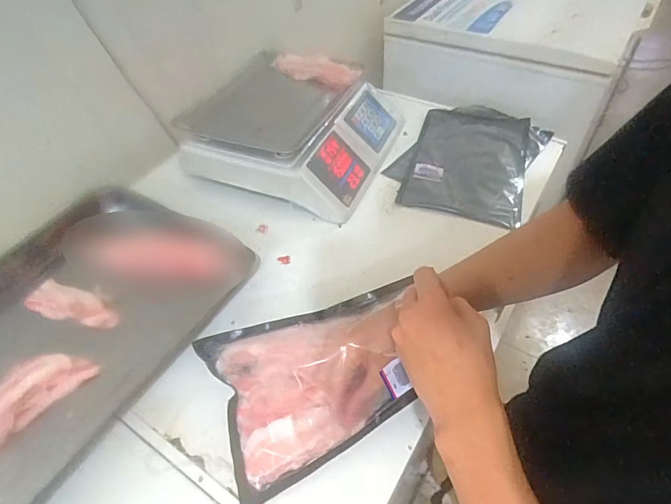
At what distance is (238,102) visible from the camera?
2.429ft

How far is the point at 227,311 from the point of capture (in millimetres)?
575

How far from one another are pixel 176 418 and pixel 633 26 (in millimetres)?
1511

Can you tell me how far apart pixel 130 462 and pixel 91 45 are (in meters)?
0.611

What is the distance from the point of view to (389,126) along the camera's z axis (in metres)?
0.820

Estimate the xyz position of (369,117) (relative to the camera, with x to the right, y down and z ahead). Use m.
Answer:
(0.064, -0.254, 0.795)

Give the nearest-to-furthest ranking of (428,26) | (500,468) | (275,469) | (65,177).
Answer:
(500,468) < (275,469) < (65,177) < (428,26)

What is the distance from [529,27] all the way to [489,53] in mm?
112

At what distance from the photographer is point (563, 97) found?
1101 mm

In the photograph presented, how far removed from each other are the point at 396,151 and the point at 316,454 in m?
0.555

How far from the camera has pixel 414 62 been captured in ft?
4.006

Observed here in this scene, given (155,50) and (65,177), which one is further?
(155,50)

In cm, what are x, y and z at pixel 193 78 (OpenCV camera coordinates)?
(-39.6, -48.6, 117.3)

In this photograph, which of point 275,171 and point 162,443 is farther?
point 275,171

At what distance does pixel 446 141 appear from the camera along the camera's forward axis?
821 mm

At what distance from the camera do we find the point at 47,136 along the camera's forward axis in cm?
73.1

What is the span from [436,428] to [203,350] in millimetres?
281

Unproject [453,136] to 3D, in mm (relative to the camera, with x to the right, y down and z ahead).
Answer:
(233, -226, 826)

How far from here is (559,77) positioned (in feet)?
3.530

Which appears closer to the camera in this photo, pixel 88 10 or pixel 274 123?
pixel 274 123

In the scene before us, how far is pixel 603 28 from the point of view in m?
1.188

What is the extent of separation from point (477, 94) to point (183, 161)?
2.823 ft

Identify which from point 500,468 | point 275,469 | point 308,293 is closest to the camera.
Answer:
point 500,468
